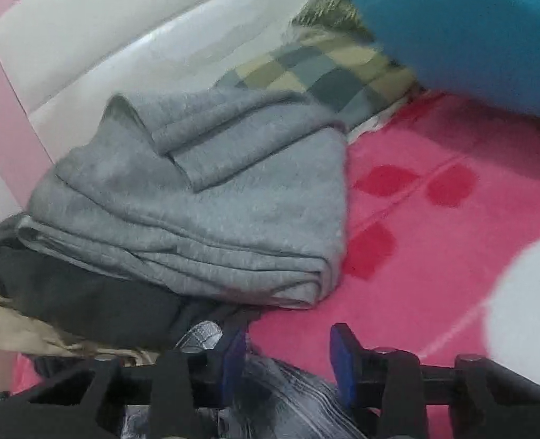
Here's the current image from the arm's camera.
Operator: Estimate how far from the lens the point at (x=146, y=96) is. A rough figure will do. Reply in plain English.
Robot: Depth: 13 inches.
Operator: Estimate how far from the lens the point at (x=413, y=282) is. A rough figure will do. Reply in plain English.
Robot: Depth: 9 inches.
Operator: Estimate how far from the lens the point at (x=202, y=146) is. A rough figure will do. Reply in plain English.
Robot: Depth: 13 inches.
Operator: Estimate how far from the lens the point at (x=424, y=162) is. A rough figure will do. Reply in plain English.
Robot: Depth: 13 inches.
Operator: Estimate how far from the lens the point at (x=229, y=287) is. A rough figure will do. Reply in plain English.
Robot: Depth: 10 inches.
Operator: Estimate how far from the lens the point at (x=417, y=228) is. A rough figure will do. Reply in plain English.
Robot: Depth: 11 inches.
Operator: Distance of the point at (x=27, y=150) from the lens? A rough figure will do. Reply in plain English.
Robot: 24 inches.
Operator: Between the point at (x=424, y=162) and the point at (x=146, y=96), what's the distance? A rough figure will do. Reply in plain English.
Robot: Approximately 10 inches.
